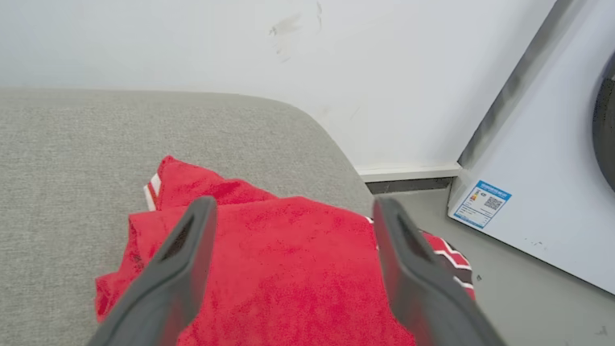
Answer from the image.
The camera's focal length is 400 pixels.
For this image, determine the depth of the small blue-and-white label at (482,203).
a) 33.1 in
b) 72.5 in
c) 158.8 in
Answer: a
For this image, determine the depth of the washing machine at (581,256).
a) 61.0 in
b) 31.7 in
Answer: b
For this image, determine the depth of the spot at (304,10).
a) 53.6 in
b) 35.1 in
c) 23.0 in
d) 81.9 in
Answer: c
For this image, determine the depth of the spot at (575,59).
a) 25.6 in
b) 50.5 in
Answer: a
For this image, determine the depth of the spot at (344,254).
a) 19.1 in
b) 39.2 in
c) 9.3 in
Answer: c
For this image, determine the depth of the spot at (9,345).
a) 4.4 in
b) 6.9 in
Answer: b
